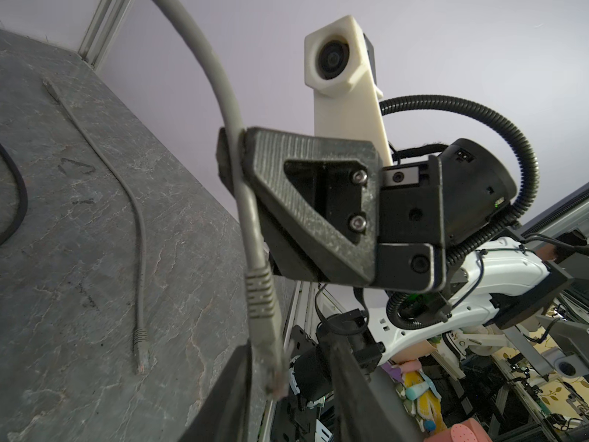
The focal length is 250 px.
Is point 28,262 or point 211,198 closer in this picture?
point 28,262

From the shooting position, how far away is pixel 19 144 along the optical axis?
0.998 ft

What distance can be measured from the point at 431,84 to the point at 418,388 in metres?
0.688

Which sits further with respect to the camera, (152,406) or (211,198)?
(211,198)

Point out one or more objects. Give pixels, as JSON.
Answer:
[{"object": "grey cable", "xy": [221, 91]}]

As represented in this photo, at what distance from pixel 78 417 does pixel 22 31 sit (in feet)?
2.138

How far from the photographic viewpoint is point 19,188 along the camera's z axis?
10.64 inches

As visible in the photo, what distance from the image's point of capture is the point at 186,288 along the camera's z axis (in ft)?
1.178

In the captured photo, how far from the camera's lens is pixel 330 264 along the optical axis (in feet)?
0.341

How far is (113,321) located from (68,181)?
19.8 centimetres

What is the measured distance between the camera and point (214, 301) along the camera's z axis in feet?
1.268

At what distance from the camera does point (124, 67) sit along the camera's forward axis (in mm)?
590

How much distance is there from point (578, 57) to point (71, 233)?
0.903m

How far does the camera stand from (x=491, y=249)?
1.096 ft

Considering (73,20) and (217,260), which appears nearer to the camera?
(217,260)

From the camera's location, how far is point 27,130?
0.325 meters

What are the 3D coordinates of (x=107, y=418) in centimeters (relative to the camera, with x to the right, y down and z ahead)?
(-16.4, 16.1, 21.3)

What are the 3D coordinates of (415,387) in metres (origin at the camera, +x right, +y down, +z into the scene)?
(0.308, 0.398, 0.654)
